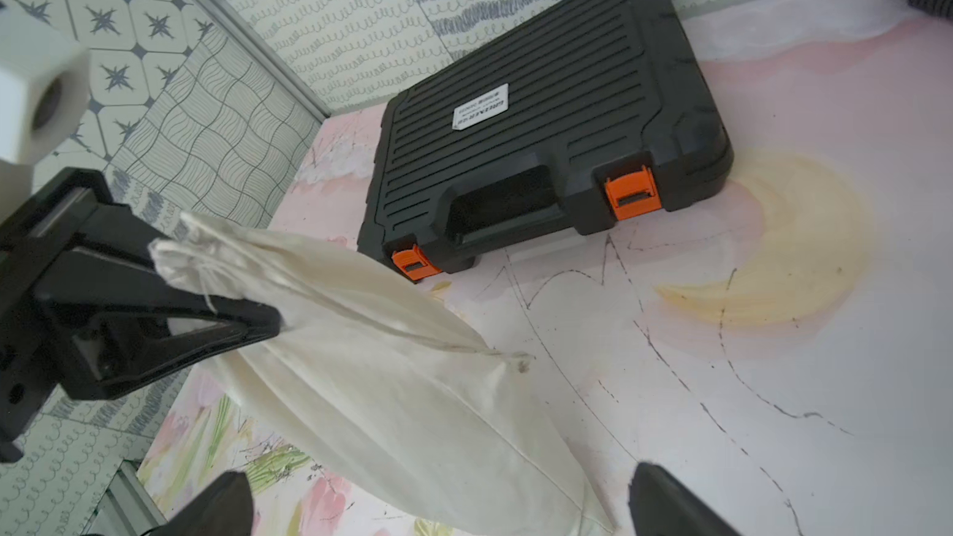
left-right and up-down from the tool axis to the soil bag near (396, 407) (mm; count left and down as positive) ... [21, 62]
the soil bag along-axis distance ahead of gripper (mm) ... 85
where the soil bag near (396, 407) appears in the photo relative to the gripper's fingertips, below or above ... above
